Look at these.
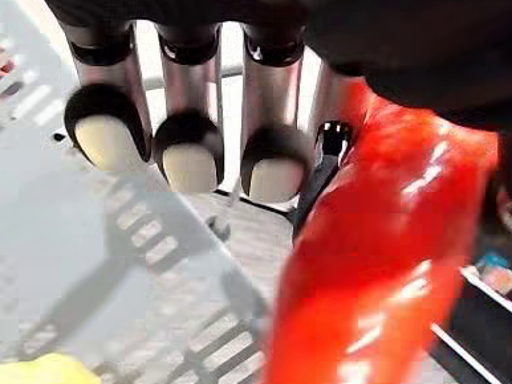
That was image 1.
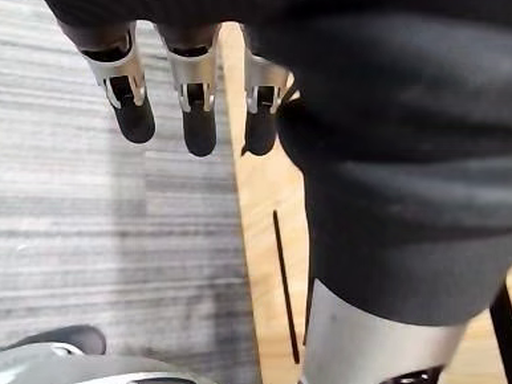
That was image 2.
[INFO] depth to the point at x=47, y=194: 61.1 cm
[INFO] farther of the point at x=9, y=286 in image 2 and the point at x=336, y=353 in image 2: the point at x=9, y=286 in image 2
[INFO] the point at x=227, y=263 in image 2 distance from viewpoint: 68.0 cm
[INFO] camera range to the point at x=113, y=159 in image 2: 67.0 cm
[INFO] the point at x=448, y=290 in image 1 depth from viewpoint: 8.3 cm
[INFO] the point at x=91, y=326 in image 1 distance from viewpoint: 20.9 cm
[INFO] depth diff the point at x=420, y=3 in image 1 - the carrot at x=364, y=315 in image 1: -2.3 cm
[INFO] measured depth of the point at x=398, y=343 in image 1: 7.5 cm
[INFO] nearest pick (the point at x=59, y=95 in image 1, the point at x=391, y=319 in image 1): the point at x=391, y=319 in image 1
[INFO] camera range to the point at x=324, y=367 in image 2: 8.0 cm
